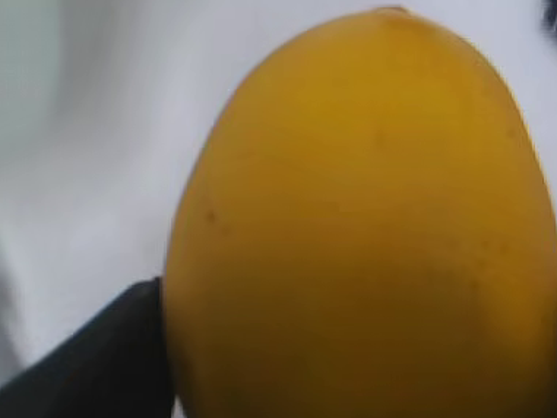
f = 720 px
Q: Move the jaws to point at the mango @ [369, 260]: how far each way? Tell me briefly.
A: 0.1 cm to the left and 3.1 cm up, roughly.
